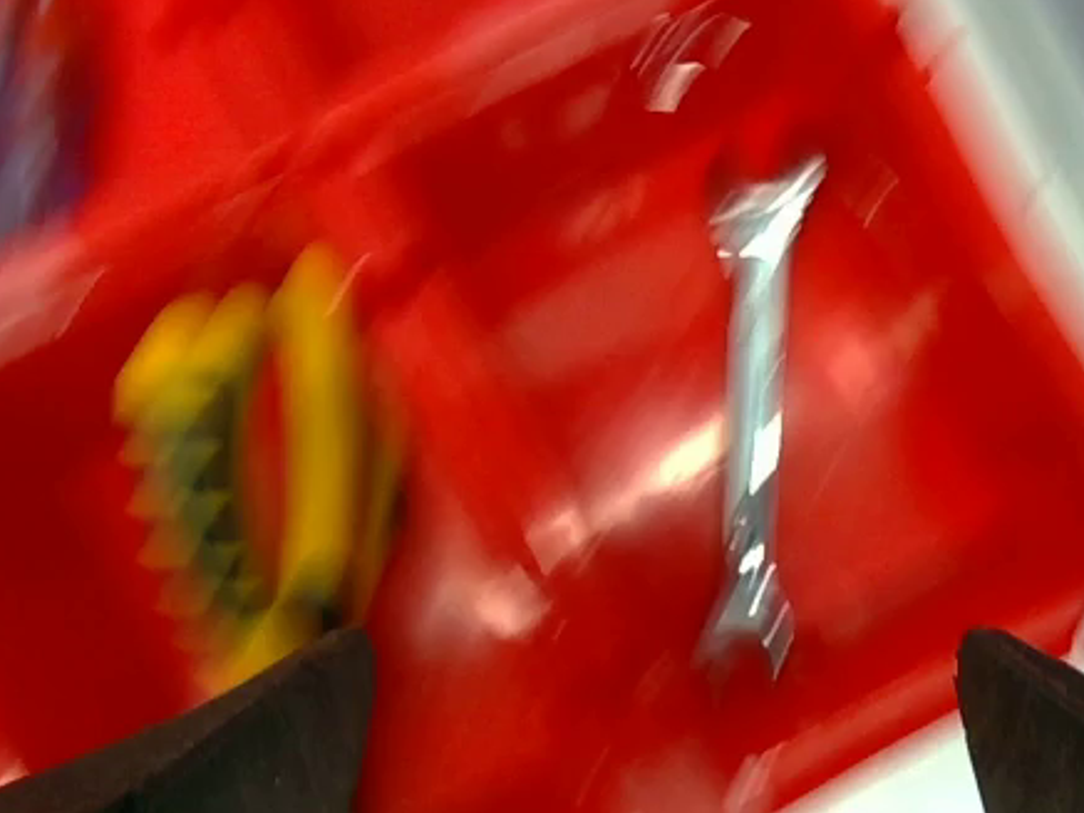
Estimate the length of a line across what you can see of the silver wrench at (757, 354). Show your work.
Actual size: about 12.5 cm
Endpoints: (737, 645), (769, 183)
Size in pixels = sqrt((769 - 737)^2 + (645 - 183)^2) = 463 px
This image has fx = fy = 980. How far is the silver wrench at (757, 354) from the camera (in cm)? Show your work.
Distance from the camera = focal length * actual size / size in pixels = 980 * 12.5 / 463 = 26.5 cm
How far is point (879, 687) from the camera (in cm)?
22.7
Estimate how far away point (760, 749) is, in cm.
22.6
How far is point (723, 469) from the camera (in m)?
0.265
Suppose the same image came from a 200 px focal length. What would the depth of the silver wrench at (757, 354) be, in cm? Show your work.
Distance from the camera = focal length * actual size / size in pixels = 200 * 12.5 / 463 = 5.4 cm
